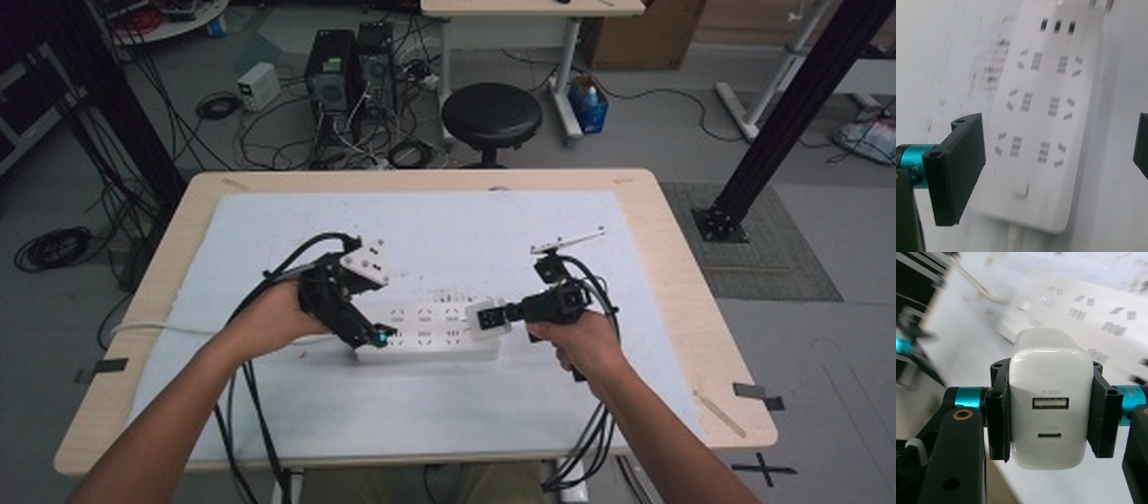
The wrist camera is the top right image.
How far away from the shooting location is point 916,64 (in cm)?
27.6

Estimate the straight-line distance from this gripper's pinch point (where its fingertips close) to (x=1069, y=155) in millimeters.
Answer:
81

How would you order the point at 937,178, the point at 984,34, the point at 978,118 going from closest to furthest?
the point at 937,178 < the point at 978,118 < the point at 984,34

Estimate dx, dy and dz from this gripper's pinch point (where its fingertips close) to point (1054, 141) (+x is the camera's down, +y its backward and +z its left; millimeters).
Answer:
(7, -81, -8)

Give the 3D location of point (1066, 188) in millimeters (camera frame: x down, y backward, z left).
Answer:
(50, -181, -36)

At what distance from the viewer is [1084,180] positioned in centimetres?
20.6

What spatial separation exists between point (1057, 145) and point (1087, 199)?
0.194ft

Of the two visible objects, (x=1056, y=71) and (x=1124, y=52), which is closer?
(x=1056, y=71)

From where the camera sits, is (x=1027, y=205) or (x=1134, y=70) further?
(x=1134, y=70)

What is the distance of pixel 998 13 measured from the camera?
0.273 meters

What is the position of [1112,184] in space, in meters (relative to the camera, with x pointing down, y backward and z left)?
(0.053, -0.200, -0.082)

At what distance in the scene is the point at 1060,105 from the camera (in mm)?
200

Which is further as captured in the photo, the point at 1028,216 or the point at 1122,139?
the point at 1122,139

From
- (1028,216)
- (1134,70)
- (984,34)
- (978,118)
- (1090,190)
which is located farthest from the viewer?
(984,34)

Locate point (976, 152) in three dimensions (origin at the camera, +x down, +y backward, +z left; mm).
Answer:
(12, -105, 20)

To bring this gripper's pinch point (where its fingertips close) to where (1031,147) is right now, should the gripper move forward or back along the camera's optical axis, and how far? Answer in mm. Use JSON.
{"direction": "forward", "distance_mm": 83}

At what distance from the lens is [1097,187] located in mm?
202

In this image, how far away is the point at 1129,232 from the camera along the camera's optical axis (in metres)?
0.188

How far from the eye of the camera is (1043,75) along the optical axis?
21.0cm

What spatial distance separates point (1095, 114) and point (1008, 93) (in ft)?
0.282

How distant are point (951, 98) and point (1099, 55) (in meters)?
0.166

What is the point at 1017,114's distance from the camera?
0.673 feet

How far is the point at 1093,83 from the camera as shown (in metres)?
0.228

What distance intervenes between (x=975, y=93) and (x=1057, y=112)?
0.099 metres

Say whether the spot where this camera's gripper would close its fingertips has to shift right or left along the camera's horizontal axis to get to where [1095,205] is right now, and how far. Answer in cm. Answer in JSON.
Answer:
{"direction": "right", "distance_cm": 4.6}

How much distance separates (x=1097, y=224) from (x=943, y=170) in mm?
166

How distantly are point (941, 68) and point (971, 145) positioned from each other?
0.654 ft
